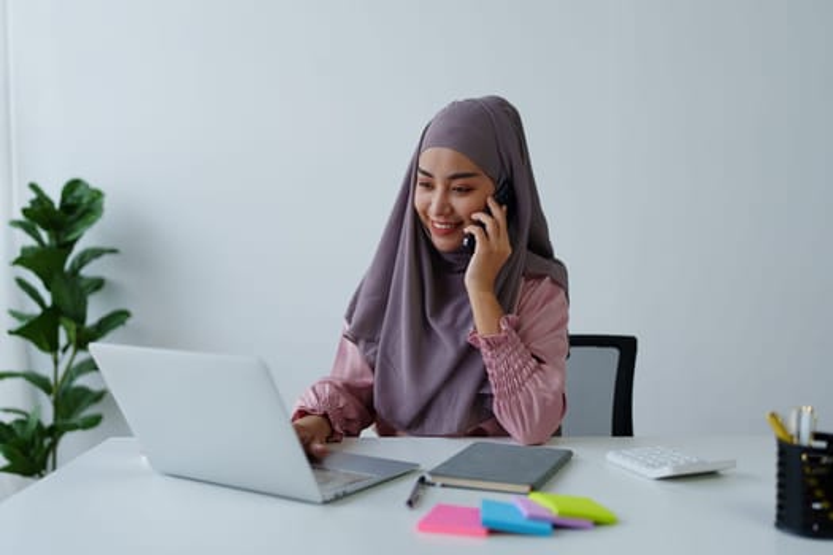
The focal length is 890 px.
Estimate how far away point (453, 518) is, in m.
1.03
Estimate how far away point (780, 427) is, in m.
1.03
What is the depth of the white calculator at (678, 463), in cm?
127.0
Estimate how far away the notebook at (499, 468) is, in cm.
125.1
